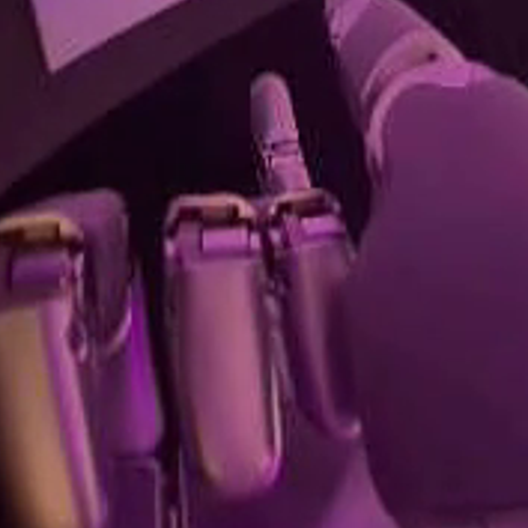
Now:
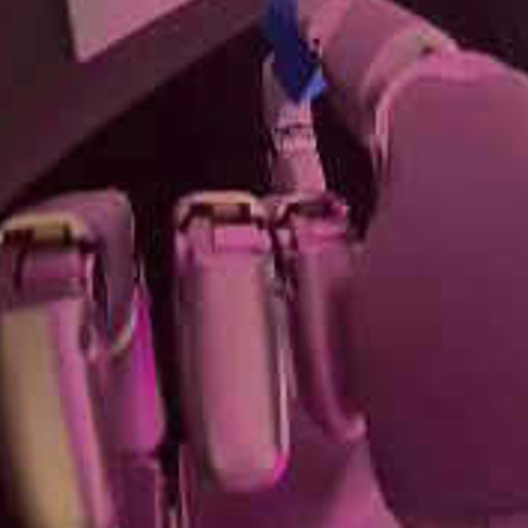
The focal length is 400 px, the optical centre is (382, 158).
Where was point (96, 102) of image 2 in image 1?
[71, 112]
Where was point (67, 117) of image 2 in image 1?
[43, 125]
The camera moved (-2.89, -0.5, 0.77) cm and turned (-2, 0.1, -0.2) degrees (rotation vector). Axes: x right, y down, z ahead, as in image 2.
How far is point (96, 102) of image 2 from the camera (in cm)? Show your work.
In image 1: (71, 112)
Lens distortion: too large to triangulate
Estimated depth ≈ 18.9 cm
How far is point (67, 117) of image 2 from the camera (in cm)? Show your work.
In image 1: (43, 125)
Lens distortion: too large to triangulate
Estimated depth ≈ 17.2 cm
